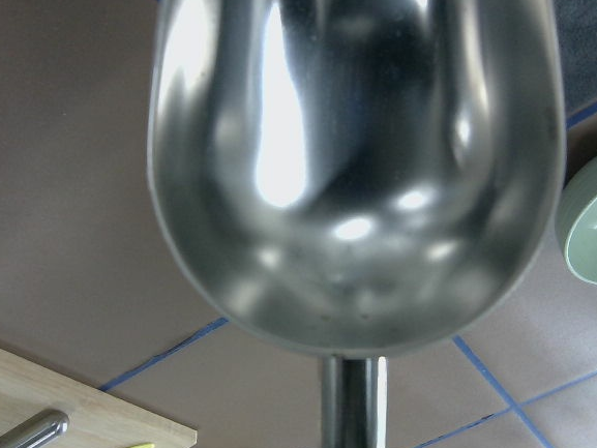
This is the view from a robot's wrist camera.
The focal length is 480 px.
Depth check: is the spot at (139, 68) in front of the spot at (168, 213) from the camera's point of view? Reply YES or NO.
NO

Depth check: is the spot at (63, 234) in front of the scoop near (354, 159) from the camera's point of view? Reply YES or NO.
NO

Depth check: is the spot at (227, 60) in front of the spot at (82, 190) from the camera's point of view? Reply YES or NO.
YES

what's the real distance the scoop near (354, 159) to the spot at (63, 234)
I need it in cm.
33.7

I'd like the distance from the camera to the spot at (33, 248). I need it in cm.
39.0

